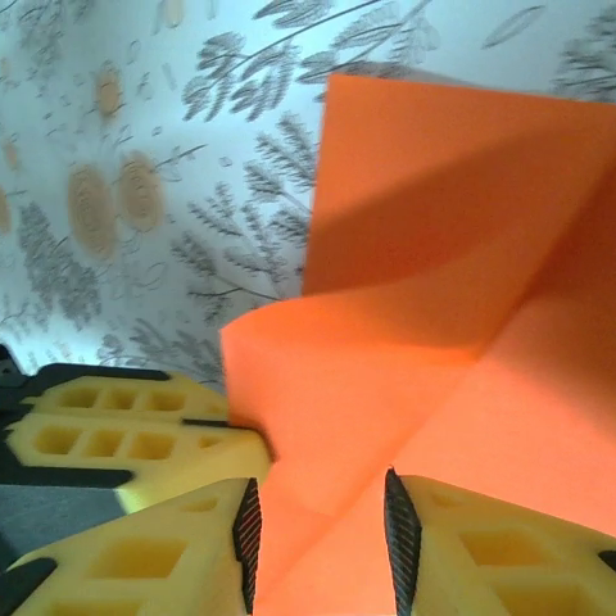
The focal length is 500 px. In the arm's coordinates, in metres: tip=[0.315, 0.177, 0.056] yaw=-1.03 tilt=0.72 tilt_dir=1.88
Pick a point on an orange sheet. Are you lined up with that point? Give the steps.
Orange sheet: pixel (503, 333)
Where the gripper would land if lowered straight down: (432, 414)
Offset right in the picture ≈ 0.015 m
Offset up in the picture ≈ 0.025 m
Picture right, in the arm's axes = (cos(yaw), sin(yaw)) = (cos(-1.03), sin(-1.03)) = (0.515, -0.857)
Picture up, in the arm's axes = (-sin(yaw), cos(yaw)) = (0.857, 0.515)
Move = offset right × picture right + offset up × picture up = 0.015 × (0.515, -0.857) + 0.025 × (0.857, 0.515) = (0.029, 0.000) m
New position = tip + move = (0.315, 0.177) + (0.029, 0.000) = (0.344, 0.177) m
Length of the move = √(0.029² + 0.000²) = 0.029 m
Lined up (within 0.02 m)? 0.029 ≥ 0.02, so no
